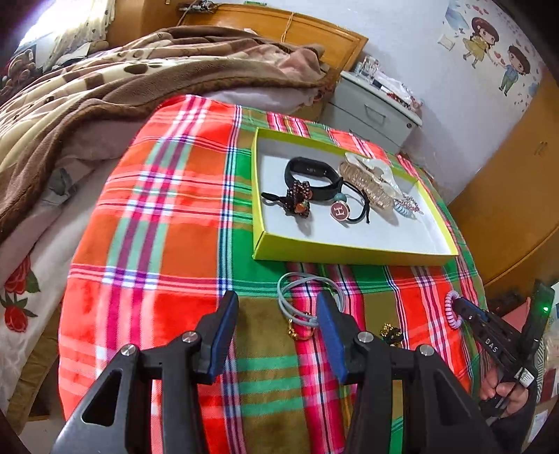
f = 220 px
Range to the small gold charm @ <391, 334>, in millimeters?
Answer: approx. 153 millimeters
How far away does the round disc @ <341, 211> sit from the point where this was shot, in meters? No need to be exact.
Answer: approx. 0.20 meters
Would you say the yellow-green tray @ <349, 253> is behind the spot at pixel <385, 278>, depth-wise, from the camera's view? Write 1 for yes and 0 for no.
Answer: 0
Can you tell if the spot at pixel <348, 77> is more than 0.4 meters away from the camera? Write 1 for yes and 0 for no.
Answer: 1
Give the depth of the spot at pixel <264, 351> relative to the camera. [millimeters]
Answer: approx. 127 millimeters
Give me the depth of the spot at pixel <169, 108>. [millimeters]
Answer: approx. 247 millimeters
